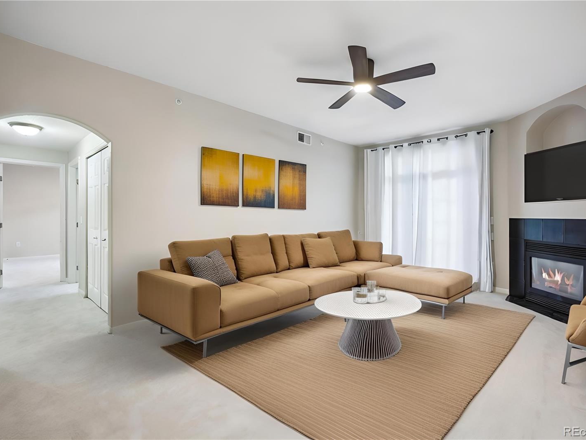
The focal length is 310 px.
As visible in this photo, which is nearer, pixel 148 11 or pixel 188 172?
pixel 148 11

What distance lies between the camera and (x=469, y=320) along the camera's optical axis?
11.5 feet

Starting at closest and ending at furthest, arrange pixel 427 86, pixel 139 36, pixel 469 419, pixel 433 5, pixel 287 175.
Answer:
1. pixel 469 419
2. pixel 433 5
3. pixel 139 36
4. pixel 427 86
5. pixel 287 175

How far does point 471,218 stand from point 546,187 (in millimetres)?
1143

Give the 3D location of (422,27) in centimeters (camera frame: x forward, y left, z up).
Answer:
(243, -102, 151)

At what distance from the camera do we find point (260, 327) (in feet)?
11.0

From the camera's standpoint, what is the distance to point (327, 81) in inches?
108

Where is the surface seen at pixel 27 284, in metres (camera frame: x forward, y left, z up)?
(5.52, 4.60, -1.12)

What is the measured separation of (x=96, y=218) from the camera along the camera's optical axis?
4.27 metres

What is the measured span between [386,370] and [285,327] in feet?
4.15

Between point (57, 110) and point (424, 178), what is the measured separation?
531 cm

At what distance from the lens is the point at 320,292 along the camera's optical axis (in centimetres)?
355

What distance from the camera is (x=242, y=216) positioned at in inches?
174

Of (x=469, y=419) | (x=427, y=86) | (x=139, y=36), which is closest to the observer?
(x=469, y=419)

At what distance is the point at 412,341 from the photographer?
9.53ft

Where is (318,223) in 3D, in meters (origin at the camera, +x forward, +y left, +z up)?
(5.75, -0.47, -0.06)

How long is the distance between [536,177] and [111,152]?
529 centimetres

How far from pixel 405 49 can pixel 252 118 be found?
241 centimetres

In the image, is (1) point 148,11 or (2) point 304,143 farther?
(2) point 304,143

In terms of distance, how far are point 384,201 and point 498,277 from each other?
2332 millimetres

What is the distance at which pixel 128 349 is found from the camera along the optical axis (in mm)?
2791

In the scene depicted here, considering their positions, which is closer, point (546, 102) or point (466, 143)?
point (546, 102)

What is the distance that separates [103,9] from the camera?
2279mm
